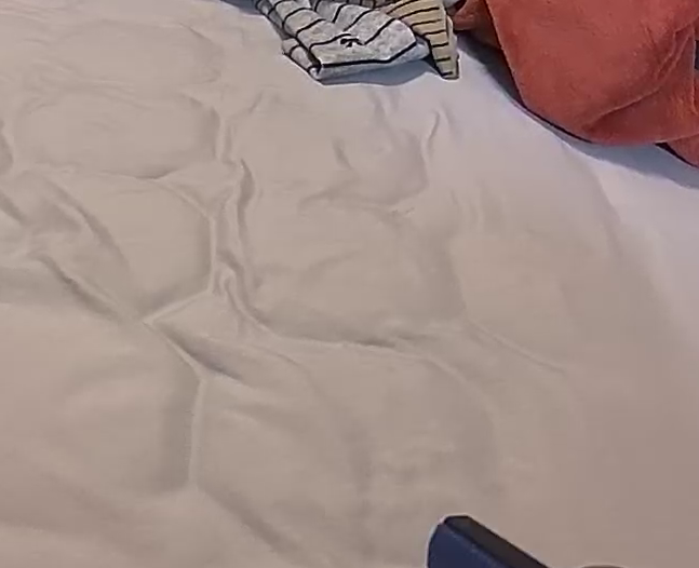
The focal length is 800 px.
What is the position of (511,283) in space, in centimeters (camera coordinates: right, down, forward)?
(8.8, -0.1, 43.7)

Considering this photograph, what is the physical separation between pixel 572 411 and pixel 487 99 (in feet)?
1.007

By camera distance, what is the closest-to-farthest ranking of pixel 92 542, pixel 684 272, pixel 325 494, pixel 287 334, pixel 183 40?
1. pixel 92 542
2. pixel 325 494
3. pixel 287 334
4. pixel 684 272
5. pixel 183 40

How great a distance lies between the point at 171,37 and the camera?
0.598 m

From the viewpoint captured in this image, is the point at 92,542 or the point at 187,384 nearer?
the point at 92,542

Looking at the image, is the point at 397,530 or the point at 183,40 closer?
the point at 397,530

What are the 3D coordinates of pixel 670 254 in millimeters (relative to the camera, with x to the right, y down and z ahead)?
(207, -20, 496)

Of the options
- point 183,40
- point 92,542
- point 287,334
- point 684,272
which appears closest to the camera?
point 92,542

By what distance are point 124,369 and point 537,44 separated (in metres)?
0.403

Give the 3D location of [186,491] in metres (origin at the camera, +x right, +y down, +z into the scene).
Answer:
(-0.060, 0.078, 0.297)

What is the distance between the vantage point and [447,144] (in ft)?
1.773

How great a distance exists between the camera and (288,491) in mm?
307

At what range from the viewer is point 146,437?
0.311m

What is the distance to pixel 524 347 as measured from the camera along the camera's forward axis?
40.0 centimetres

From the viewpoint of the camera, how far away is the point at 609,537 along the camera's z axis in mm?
319

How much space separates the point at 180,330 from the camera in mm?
360

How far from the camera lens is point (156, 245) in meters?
0.399

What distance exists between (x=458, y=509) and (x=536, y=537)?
0.113ft

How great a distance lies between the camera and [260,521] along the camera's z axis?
294 mm

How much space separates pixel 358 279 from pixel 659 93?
11.48 inches

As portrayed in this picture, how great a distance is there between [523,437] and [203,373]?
143 millimetres

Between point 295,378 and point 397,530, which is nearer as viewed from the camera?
point 397,530

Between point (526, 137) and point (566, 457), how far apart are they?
28.8 centimetres
